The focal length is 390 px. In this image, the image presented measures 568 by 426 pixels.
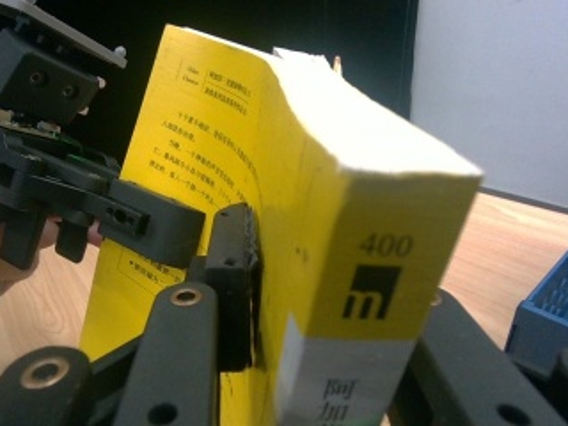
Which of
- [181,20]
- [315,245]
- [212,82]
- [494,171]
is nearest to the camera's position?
[315,245]

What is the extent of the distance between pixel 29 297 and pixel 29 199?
29.8 centimetres

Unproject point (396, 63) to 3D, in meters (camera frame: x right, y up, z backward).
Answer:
(0.431, 0.580, -1.530)

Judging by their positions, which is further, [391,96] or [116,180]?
[391,96]

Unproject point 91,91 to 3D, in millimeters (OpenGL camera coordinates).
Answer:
(-99, 63, -189)

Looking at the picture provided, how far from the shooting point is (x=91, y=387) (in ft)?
0.17

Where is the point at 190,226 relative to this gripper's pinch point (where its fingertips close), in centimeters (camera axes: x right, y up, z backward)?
(-3.3, 0.1, -2.8)

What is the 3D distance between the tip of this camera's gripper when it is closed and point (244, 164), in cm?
3.1

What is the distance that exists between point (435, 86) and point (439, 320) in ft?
6.50

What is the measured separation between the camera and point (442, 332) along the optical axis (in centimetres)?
6.6

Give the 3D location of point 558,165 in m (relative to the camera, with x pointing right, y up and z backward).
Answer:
(1.072, 0.185, -1.608)

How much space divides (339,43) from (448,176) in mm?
1642

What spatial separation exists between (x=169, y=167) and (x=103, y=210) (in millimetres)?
30

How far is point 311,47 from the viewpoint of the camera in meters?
1.55

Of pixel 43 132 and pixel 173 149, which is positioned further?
pixel 43 132

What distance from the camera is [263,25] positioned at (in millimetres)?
1471

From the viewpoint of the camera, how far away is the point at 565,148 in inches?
61.91

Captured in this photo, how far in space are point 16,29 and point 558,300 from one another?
35.2 centimetres

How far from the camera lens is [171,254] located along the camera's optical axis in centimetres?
13.9

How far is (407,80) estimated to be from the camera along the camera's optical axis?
6.263 feet

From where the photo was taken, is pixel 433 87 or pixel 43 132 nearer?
pixel 43 132

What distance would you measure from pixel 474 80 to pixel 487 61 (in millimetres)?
85

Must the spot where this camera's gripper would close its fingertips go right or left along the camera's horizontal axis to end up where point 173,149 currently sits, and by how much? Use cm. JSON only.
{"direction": "left", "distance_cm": 4.3}

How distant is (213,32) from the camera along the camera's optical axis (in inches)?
51.68

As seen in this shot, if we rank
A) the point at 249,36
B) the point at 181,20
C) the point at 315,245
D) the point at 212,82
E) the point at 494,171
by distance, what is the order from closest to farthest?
1. the point at 315,245
2. the point at 212,82
3. the point at 181,20
4. the point at 249,36
5. the point at 494,171

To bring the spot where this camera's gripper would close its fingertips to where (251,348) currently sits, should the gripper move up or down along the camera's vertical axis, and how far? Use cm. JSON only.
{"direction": "down", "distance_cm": 2.2}

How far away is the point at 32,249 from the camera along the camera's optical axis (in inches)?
6.03
